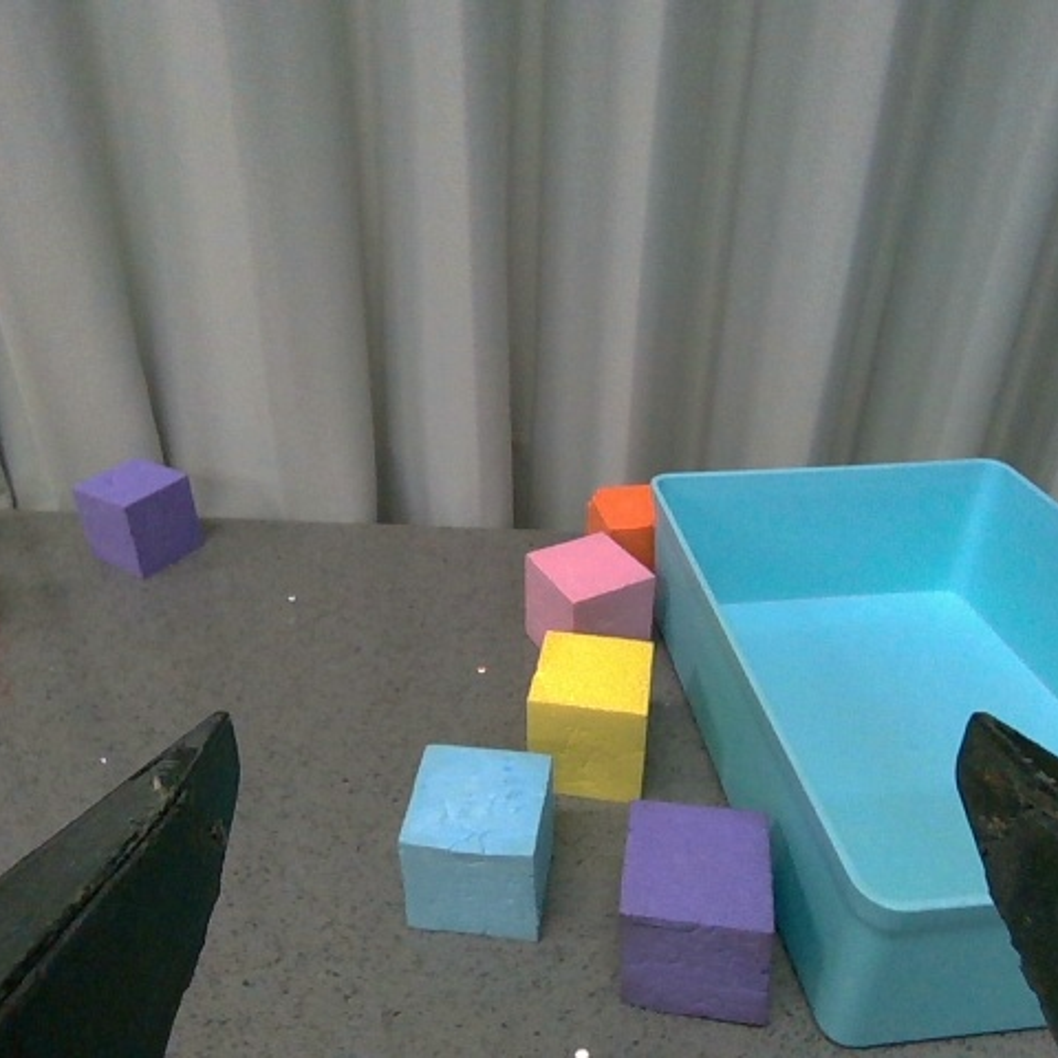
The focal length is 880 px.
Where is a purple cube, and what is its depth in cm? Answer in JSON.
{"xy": [697, 909], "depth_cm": 33.1}
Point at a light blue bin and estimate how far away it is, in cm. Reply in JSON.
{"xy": [915, 970], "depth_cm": 30.9}
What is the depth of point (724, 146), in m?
0.620
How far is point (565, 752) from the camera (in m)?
0.445
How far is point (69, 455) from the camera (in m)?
0.690
